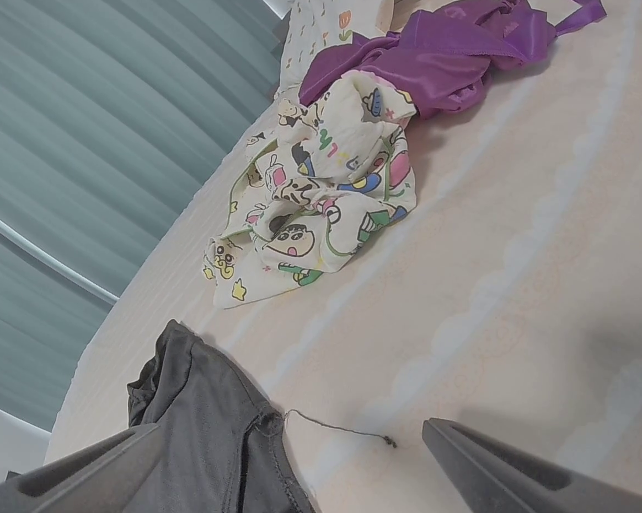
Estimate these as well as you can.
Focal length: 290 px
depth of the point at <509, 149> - 6.9 in
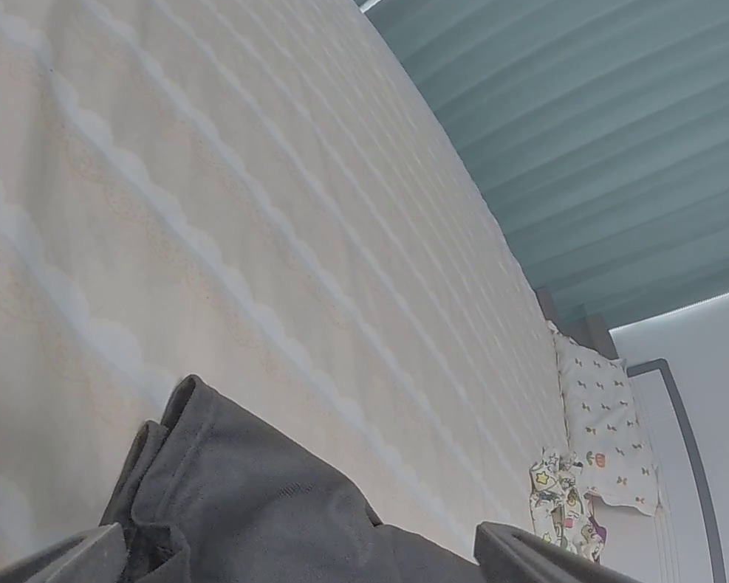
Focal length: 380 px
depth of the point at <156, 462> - 5.0 in
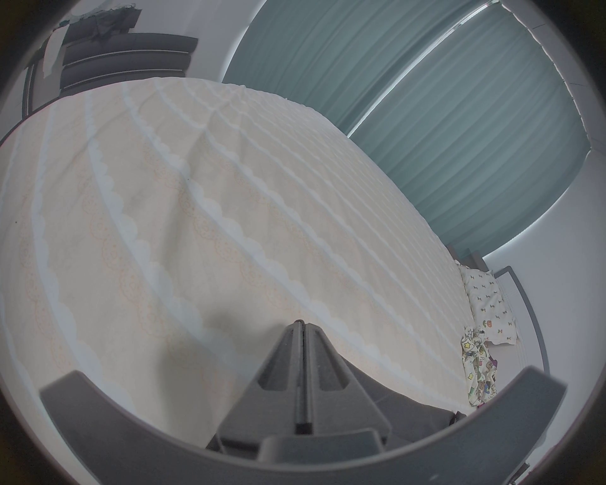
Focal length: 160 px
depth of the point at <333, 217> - 10.3 in
